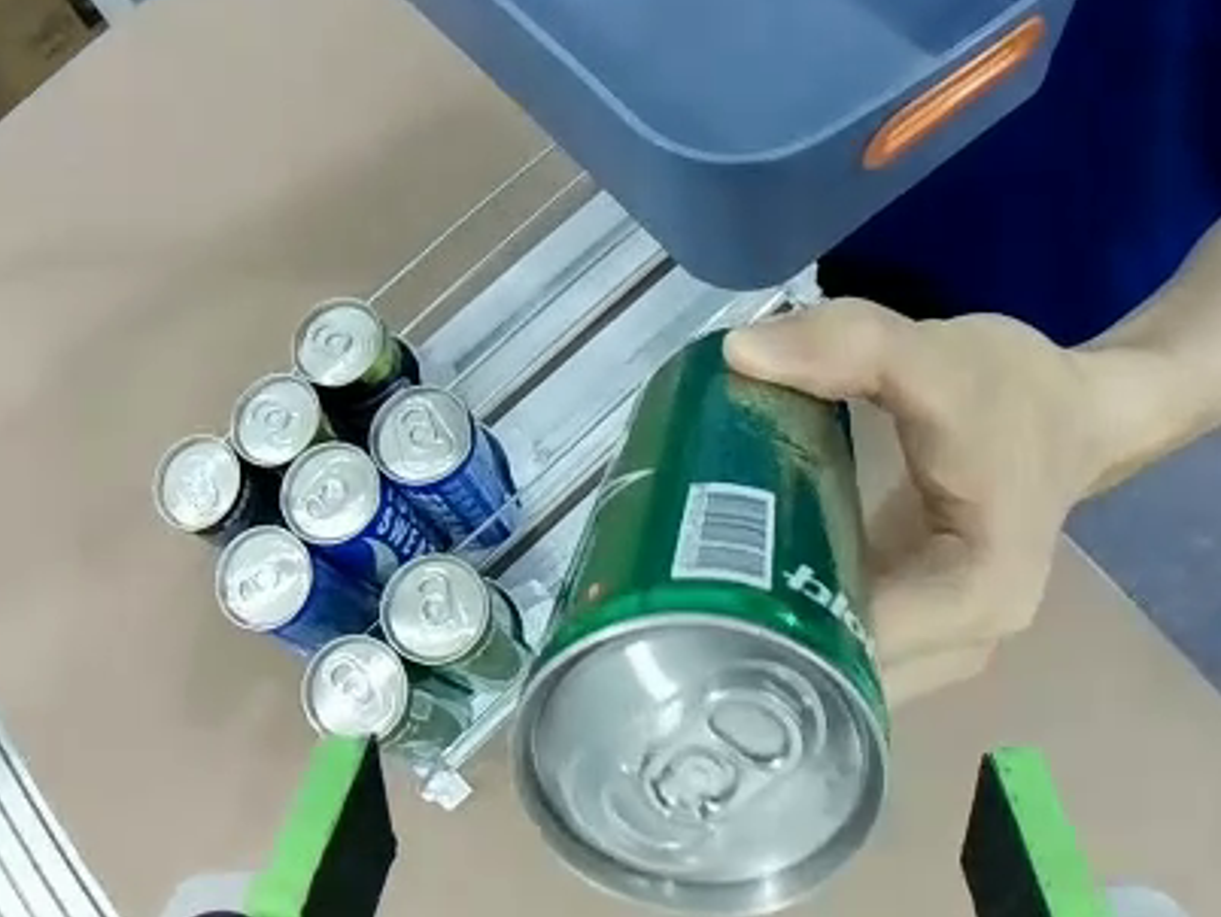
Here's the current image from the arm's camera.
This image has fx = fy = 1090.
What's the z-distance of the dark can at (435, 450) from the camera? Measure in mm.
523 millimeters

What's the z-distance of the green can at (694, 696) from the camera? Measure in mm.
189 millimeters

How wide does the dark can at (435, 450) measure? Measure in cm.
5.0 centimeters

